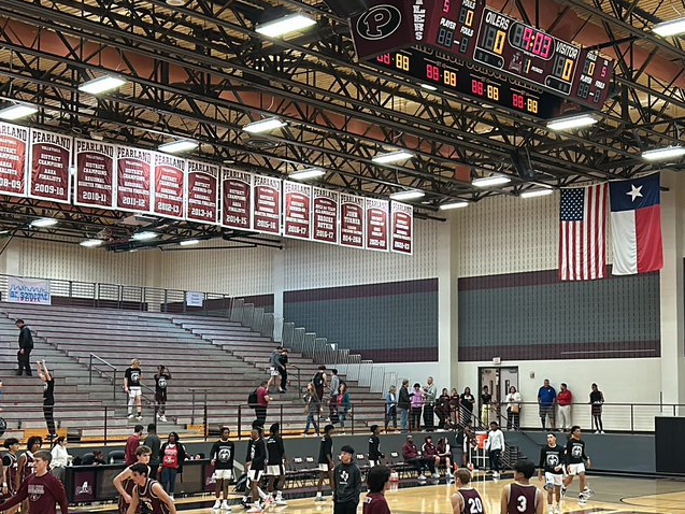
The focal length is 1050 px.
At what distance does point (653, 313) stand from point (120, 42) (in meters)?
20.3

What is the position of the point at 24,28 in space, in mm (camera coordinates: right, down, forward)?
(-6183, -4447, 21314)

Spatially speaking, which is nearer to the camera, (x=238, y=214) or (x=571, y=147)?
(x=238, y=214)

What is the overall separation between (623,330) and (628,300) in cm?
102

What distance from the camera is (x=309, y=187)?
26.4 m

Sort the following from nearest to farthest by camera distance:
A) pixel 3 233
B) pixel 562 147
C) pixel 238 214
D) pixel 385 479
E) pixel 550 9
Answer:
pixel 385 479 < pixel 550 9 < pixel 238 214 < pixel 562 147 < pixel 3 233

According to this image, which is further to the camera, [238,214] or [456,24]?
[238,214]

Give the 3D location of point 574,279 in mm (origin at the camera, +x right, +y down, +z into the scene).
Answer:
(6667, 628, 29885)

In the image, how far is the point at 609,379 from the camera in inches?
1357

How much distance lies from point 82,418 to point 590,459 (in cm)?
1568

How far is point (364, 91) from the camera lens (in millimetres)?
25843

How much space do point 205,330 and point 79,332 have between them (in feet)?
19.4

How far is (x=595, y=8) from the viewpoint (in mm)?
17488

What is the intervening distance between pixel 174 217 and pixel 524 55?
11.7 metres

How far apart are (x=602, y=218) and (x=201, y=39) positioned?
13.5 meters

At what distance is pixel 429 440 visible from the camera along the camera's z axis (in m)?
31.6

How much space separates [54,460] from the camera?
22401 mm

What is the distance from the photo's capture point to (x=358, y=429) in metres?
33.8

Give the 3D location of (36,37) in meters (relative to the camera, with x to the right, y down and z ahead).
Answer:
(-5.96, -4.28, 21.31)

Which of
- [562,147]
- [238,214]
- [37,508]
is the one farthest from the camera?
[562,147]

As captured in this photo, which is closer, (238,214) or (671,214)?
(238,214)

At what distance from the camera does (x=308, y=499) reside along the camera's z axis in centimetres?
2581

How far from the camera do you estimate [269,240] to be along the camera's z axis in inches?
1768
